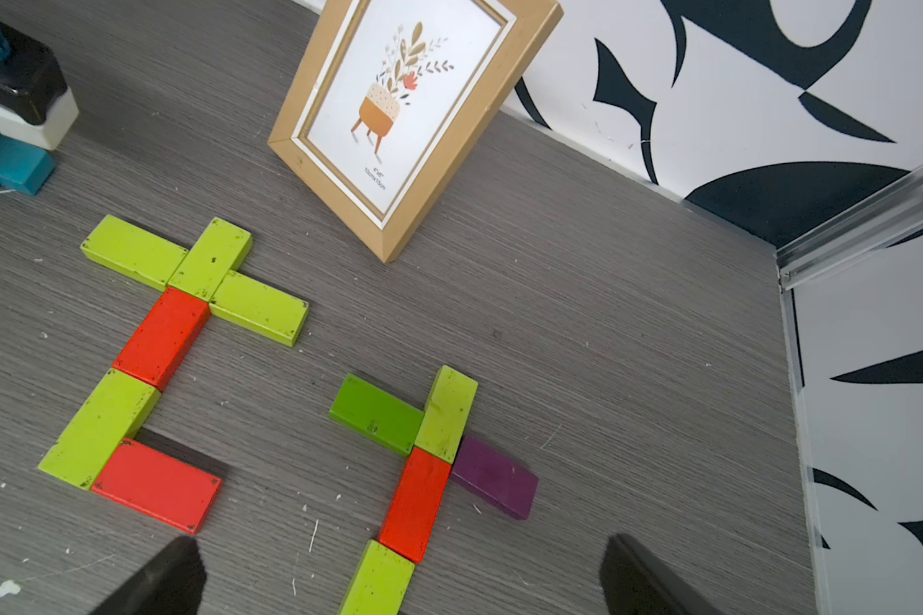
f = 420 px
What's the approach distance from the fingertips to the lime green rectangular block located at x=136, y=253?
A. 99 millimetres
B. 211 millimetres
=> B.
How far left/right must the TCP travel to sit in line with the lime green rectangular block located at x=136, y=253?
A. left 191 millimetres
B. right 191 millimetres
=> A.
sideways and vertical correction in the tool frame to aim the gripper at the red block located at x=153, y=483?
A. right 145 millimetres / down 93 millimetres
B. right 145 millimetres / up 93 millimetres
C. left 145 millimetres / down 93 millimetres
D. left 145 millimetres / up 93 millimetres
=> C.
